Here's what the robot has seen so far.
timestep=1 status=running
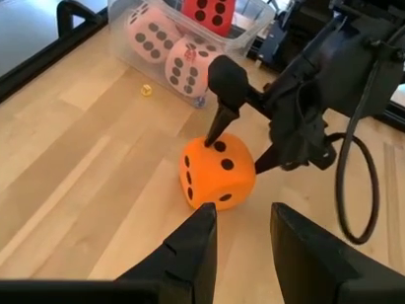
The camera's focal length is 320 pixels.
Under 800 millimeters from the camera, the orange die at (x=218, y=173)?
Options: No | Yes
Yes
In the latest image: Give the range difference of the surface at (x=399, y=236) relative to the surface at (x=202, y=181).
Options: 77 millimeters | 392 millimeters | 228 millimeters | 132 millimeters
132 millimeters
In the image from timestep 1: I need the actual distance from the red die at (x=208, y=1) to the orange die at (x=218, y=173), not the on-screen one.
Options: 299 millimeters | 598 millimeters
299 millimeters
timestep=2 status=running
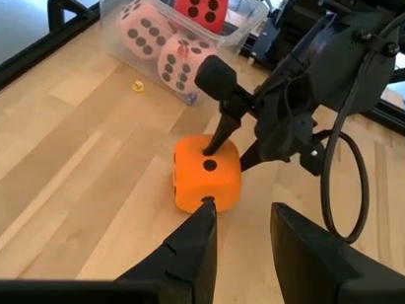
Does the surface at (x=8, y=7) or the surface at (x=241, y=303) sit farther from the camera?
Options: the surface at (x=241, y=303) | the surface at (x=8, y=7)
the surface at (x=8, y=7)
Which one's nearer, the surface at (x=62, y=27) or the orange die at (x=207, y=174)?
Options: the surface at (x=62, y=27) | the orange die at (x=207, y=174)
the orange die at (x=207, y=174)
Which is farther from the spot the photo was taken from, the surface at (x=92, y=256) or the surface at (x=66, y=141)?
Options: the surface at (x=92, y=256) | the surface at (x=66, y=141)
the surface at (x=66, y=141)
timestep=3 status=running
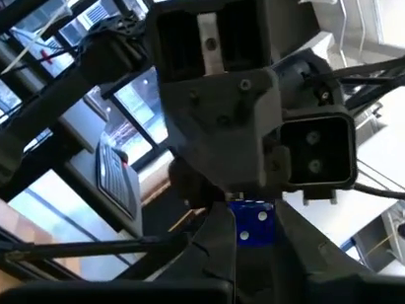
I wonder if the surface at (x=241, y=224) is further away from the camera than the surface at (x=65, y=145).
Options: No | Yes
No
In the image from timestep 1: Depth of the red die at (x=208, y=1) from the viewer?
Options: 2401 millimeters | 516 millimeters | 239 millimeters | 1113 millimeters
516 millimeters
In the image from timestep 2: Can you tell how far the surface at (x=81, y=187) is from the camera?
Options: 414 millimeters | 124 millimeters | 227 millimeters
414 millimeters
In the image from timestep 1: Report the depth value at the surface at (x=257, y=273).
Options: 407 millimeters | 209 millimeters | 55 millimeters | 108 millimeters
407 millimeters
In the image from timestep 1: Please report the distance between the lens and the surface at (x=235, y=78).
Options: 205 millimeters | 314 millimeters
314 millimeters
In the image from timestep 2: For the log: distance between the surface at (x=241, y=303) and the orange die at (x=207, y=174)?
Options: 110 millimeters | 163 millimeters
163 millimeters
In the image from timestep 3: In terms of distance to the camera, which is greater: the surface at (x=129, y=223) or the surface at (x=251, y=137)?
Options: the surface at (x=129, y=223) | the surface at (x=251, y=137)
the surface at (x=129, y=223)
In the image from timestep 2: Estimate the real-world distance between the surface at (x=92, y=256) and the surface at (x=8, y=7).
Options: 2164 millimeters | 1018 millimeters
2164 millimeters
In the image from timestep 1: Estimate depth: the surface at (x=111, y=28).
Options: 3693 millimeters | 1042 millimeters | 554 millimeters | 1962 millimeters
554 millimeters
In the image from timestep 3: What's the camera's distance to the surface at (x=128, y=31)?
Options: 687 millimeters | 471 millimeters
471 millimeters
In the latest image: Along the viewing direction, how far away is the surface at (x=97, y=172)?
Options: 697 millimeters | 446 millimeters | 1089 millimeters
1089 millimeters
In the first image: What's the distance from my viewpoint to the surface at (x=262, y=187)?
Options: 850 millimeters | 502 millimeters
502 millimeters
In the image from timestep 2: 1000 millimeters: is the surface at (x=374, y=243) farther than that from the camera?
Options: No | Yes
No
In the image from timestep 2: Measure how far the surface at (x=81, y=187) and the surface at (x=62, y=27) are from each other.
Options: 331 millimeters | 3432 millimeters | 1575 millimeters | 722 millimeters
331 millimeters
